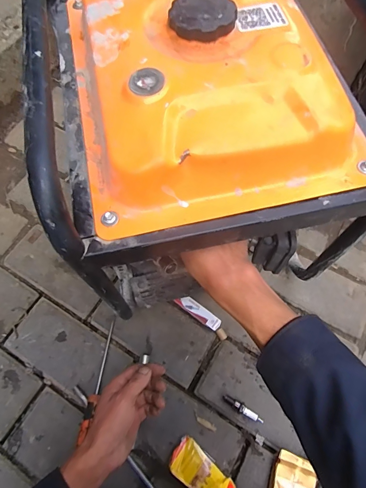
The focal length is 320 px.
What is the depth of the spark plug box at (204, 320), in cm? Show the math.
Edge pixels: (176, 298), (226, 338)
True size ≈ 12.7 cm
Size in pixels = √((226 - 176)² + (338 - 298)²) = 64 px
Distance = focal length · true size / size in pixels = 320 · 12.7 / 64 = 63.5 cm
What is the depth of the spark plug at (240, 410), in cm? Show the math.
Edge pixels: (226, 395), (262, 424)
True size ≈ 8.3 cm
Size in pixels = √((262 - 226)² + (424 - 395)²) = 46 px
Distance = focal length · true size / size in pixels = 320 · 8.3 / 46 = 57.7 cm
